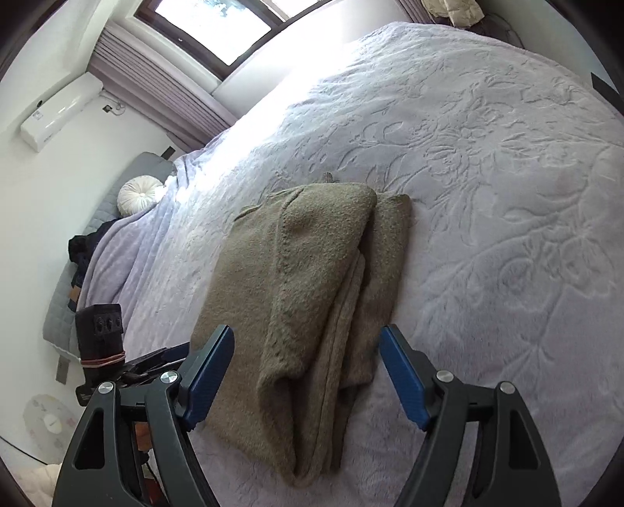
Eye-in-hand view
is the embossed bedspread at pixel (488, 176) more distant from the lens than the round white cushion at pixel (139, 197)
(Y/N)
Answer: N
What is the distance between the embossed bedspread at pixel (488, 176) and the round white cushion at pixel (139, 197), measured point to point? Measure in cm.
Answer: 184.8 cm
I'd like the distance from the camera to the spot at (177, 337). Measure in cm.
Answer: 41.6 cm
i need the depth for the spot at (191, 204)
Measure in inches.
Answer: 37.1 in
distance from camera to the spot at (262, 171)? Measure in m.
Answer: 0.478 m
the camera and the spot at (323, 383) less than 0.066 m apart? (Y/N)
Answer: N
